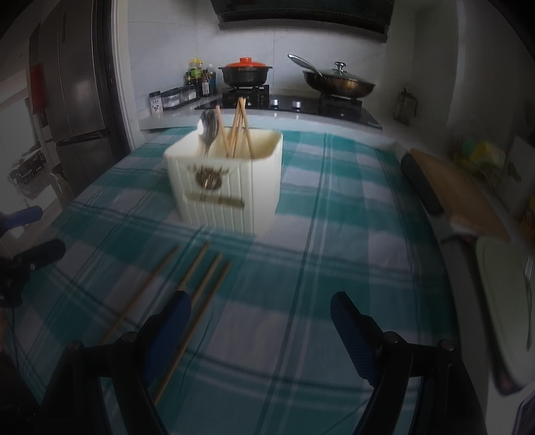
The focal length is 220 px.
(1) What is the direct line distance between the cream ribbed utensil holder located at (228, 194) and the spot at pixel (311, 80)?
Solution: Looks like 29.8 inches.
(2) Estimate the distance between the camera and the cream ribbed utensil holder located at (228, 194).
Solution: Maybe 11.4 inches.
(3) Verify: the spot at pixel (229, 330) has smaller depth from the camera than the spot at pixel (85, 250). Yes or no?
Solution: yes
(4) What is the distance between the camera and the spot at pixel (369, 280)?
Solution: Looks like 10.5 inches.
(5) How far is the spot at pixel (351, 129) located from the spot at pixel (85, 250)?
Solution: Roughly 30.7 inches in a straight line.
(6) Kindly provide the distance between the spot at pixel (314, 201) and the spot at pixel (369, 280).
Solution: My estimate is 7.2 inches.
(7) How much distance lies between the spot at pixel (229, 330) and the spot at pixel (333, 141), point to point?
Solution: I get 24.5 inches.
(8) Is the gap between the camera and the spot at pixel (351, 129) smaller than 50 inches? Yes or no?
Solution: yes
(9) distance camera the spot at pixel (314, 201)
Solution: Around 15.6 inches.
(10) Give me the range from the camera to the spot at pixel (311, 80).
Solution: Close to 29.8 inches.
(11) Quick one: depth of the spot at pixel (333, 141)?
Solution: Depth: 25.5 inches.
